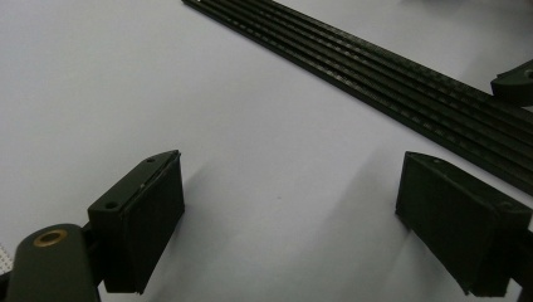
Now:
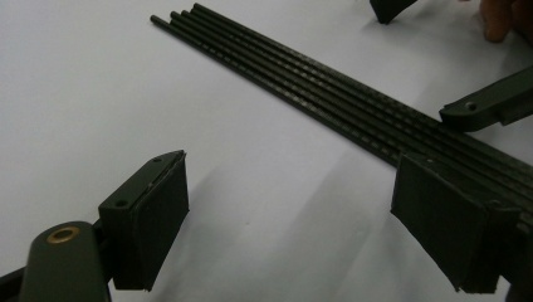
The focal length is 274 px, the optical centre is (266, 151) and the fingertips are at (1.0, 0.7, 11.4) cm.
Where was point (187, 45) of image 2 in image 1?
[217, 23]
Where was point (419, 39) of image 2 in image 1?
[464, 11]
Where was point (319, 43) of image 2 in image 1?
[354, 17]
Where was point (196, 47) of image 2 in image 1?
[226, 24]
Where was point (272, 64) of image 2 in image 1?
[304, 39]
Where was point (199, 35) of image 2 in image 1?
[229, 12]
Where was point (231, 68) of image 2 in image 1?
[262, 44]
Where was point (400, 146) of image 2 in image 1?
[444, 121]
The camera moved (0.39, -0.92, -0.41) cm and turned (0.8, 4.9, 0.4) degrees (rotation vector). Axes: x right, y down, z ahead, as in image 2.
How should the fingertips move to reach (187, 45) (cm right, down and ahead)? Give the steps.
Same point in image 1: (217, 23)
Lens distortion: small
Corrected for the turn = (217, 23) rotated by (-0.8, -4.9, -0.4) degrees = (192, 26)
Parallax in y = 26 - 45 = -19 px
Pixels from centre = 26 - 151 = -125 px
Depth = (focal length · move down - pixels from centre · move ahead) / parallax = (274 · (-0.92) - (-125) · (-0.41)) / (-19) = (-252.08 - 51.25) / (-19) = -303.33 / (-19) = 16.0 cm
Right of the camera = (x - centre x) · depth / focal length = (187 - 266) · 16.0 / 274 = -4.6 cm
Down from the camera = (y - centre y) · depth / focal length = (45 - 151) · 16.0 / 274 = -6.2 cm
From the fingertips = (right, down, depth) - fingertips = (-4.6, -6.2, 16.0) - (1.0, 0.7, 11.4) = (-5.6, -6.9, 4.6) cm
Would the fingertips close on that exact spot? no
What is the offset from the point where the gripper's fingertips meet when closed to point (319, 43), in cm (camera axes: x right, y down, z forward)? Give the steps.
Same point in image 1: (354, 17)
Lens distortion: small
Corrected for the turn = (354, 17) rotated by (-0.8, -4.9, -0.4) degrees = (327, 24)
Parallax in y = 24 - 43 = -19 px
Pixels from centre = 24 - 151 = -127 px
Depth = (focal length · move down - pixels from centre · move ahead) / parallax = (274 · (-0.92) - (-127) · (-0.41)) / (-19) = (-252.08 - 52.07) / (-19) = -304.15 / (-19) = 16.0 cm
Right of the camera = (x - centre x) · depth / focal length = (319 - 266) · 16.0 / 274 = 3.1 cm
Down from the camera = (y - centre y) · depth / focal length = (43 - 151) · 16.0 / 274 = -6.3 cm
From the fingertips = (right, down, depth) - fingertips = (3.1, -6.3, 16.0) - (1.0, 0.7, 11.4) = (2.1, -7.0, 4.6) cm
Would the fingertips close on that exact spot? no
